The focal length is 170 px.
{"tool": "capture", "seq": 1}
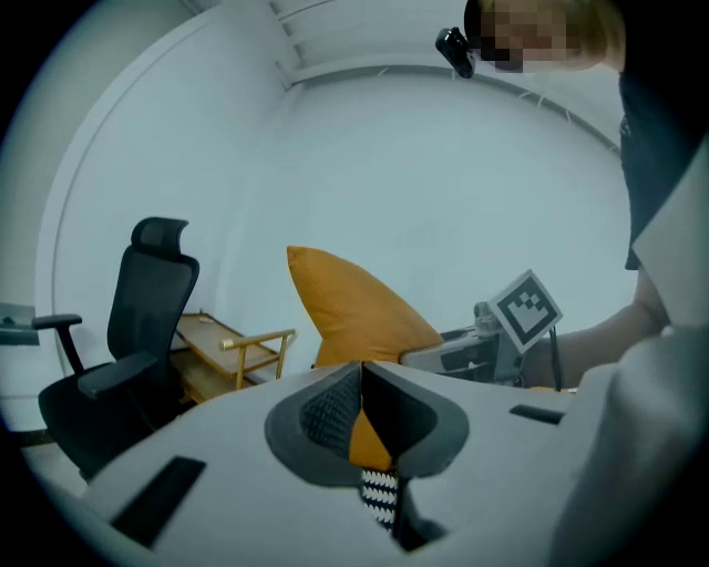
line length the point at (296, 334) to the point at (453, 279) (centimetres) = 74.4
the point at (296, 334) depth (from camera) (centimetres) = 75.4
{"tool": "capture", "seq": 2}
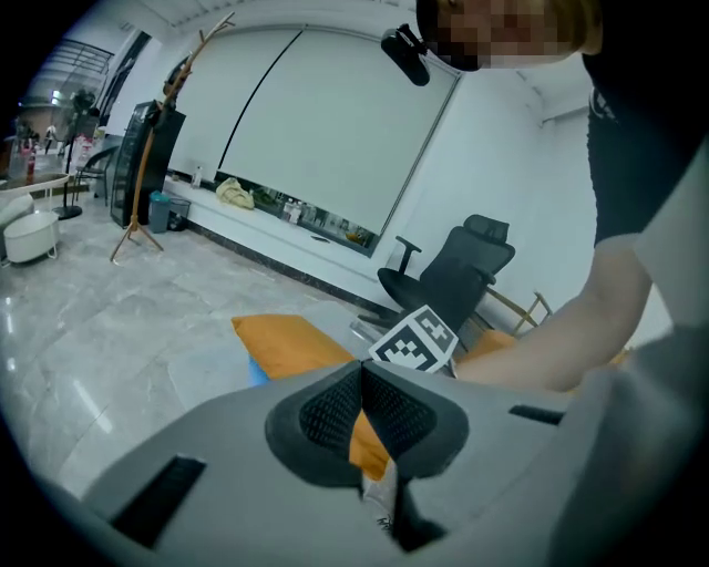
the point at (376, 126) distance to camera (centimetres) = 107.6
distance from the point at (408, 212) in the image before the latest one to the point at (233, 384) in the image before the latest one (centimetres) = 116.9
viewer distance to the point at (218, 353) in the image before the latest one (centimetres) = 48.7
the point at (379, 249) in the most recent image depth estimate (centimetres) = 132.6
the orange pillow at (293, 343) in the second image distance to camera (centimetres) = 24.8
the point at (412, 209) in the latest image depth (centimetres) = 115.0
